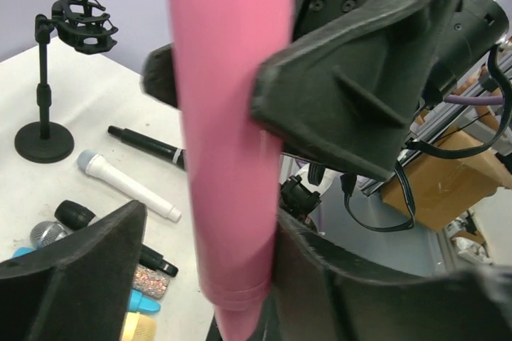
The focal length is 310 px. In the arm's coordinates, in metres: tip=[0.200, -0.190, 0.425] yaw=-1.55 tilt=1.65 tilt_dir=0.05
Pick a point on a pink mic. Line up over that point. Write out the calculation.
Pink mic: at (231, 32)
Spot straight below the gripper: (203, 209)
Gap right in the image ~ -0.023 m (measured in the arm's xy plane; from this camera angle, the point appears right of the landing spot)
Gap up in the image ~ -0.016 m (measured in the arm's xy plane; from this camera angle, the point appears above the landing spot)
Image right, in the arm's axes = (cos(yaw), sin(yaw)) = (cos(-1.55), sin(-1.55)) = (0.021, -1.000)
Image up, in the arm's axes = (-sin(yaw), cos(yaw)) = (1.000, 0.021)
Move = gap right * image right + gap up * image up = -0.023 * (0.021, -1.000) + (-0.016) * (1.000, 0.021) = (-0.016, 0.023) m
New position = tip + move = (0.200, -0.190) + (-0.016, 0.023) = (0.184, -0.167) m
Length of the move = sqrt((-0.016)**2 + 0.023**2) = 0.028 m
Lined up before the move (within 0.02 m)? 0.028 >= 0.02, so no
